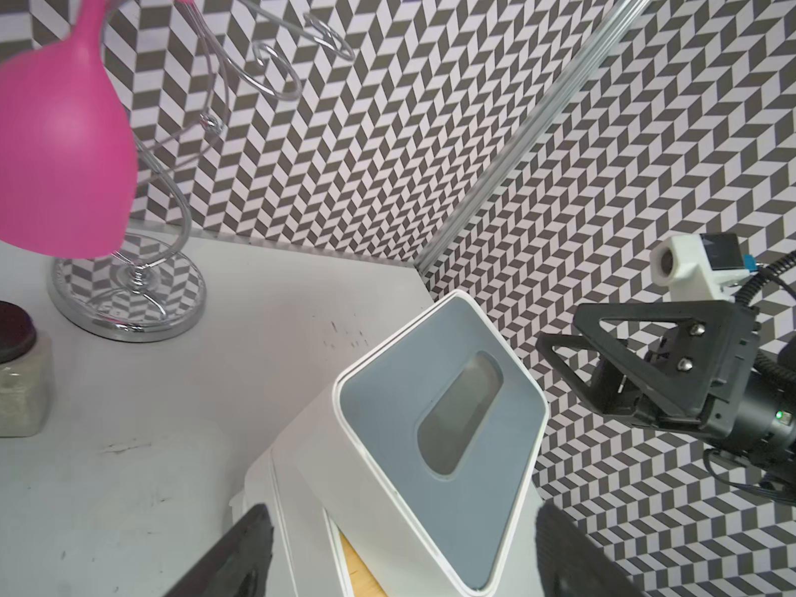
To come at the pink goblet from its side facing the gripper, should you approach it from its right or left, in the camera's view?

Right.

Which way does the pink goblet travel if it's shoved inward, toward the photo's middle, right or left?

Right.

